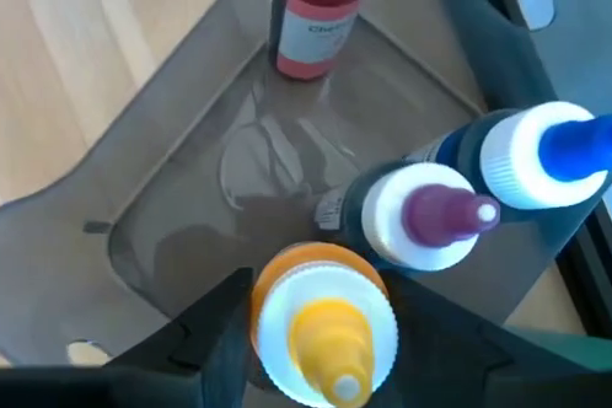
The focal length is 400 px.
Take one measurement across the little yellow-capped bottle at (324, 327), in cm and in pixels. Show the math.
Real span ≈ 3.7 cm
Endpoints: (321, 407), (328, 244)
Span in the image = √((328 − 321)² + (407 − 244)²) = 163 px
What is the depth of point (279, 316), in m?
0.08
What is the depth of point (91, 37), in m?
0.20
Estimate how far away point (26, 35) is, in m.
0.19
